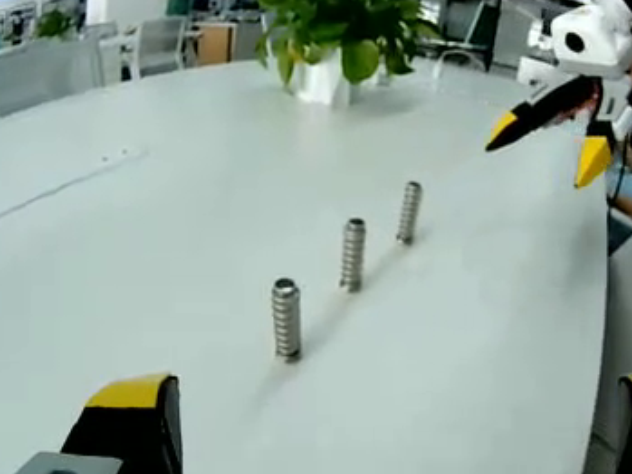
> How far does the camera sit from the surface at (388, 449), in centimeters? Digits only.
18.0
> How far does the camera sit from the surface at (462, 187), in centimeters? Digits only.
45.8
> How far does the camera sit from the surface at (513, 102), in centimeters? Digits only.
104.6
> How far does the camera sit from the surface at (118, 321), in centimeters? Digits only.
24.7
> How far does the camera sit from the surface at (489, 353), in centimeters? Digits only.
23.5
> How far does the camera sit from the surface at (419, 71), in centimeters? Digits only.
134.8
